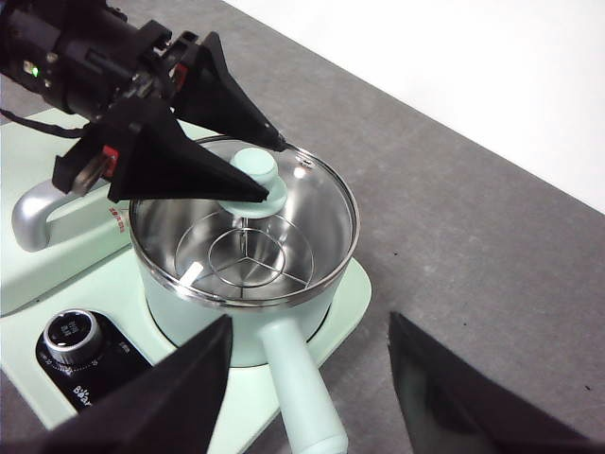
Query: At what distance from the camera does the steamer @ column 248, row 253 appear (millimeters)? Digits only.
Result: 341
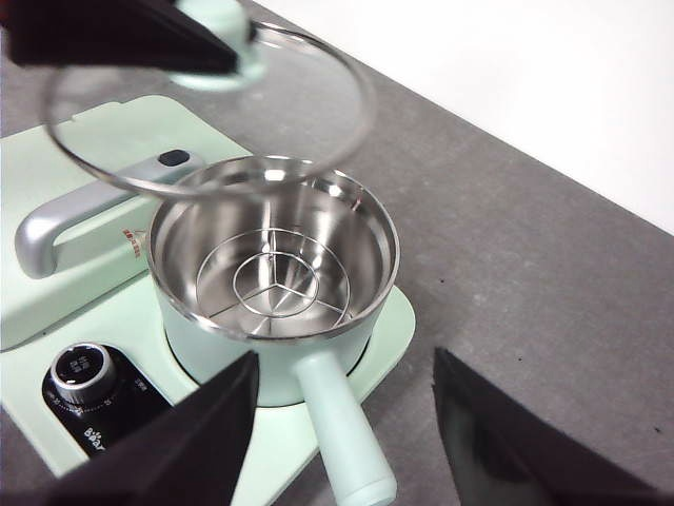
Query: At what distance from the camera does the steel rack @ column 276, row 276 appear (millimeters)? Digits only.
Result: 358
